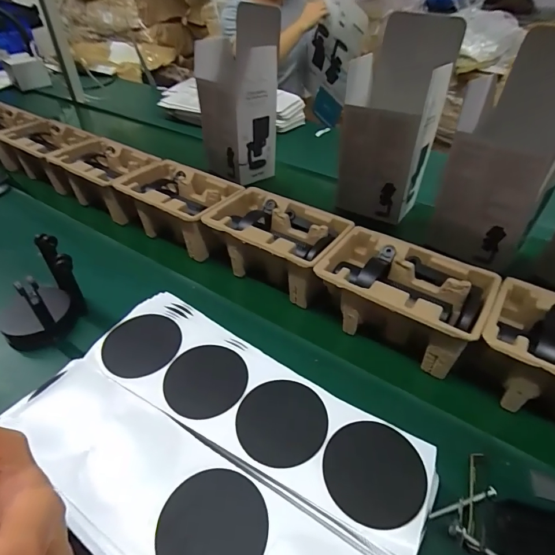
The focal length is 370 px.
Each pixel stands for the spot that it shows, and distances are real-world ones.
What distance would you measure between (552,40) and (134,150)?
80.6 centimetres

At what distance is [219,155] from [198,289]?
2.030 feet

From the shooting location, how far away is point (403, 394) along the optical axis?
0.486 metres

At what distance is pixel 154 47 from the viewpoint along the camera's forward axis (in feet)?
6.904

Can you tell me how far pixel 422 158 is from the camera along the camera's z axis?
76.8 centimetres

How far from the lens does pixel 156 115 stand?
1330 millimetres

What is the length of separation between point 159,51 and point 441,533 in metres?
2.449

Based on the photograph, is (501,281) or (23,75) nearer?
(501,281)

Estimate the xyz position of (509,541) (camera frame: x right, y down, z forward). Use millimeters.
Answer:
(225, 256, 363)

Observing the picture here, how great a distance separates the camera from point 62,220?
2.665ft

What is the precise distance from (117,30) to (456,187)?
7.919 feet

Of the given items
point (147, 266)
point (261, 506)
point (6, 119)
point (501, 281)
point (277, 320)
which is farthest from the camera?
point (6, 119)

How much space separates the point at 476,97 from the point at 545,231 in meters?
0.323

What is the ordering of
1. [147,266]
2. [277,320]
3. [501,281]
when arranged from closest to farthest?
1. [501,281]
2. [277,320]
3. [147,266]

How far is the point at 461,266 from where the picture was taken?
0.540 metres

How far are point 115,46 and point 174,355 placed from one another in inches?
94.27

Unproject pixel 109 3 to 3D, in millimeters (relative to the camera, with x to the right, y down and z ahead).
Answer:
(-1004, -1637, 2237)

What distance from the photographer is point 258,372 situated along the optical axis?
0.441m

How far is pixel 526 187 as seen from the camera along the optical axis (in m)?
0.586

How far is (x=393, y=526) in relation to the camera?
0.323 meters

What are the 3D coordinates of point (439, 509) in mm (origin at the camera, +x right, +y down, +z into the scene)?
(167, 240, 387)

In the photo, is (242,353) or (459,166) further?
(459,166)
